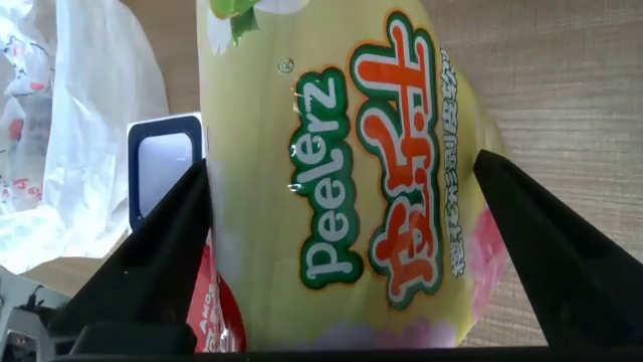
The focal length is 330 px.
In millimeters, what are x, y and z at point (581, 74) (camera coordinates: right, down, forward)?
(149, -60, 185)

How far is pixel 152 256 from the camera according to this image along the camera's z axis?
79 millimetres

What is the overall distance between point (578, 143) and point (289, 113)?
0.609 ft

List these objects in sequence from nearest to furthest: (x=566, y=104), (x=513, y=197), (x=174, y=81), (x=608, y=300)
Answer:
(x=608, y=300), (x=513, y=197), (x=566, y=104), (x=174, y=81)

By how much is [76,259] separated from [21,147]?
0.506 feet

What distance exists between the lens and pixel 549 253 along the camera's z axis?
0.269 ft

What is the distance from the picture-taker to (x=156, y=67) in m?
0.343

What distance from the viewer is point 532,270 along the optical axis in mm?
89

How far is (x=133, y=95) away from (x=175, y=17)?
11.9 centimetres

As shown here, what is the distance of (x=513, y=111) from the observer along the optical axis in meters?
0.198

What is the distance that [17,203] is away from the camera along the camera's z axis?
0.388 meters

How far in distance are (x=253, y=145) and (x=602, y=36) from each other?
8.51 inches

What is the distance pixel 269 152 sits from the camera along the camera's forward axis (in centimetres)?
7.6

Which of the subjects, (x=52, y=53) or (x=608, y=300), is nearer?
(x=608, y=300)

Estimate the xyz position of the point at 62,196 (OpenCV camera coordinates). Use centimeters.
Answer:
(-21.8, 1.4, 27.6)

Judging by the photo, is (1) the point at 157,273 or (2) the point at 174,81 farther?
(2) the point at 174,81

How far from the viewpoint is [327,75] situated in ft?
0.253

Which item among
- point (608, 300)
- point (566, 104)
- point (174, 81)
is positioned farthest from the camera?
point (174, 81)

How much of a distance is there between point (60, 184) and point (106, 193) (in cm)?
3.6

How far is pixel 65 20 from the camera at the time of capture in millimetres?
257

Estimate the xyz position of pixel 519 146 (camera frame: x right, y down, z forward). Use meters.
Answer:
(0.120, -0.020, 0.195)

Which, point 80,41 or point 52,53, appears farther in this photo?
point 52,53

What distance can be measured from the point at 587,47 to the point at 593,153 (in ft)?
0.200
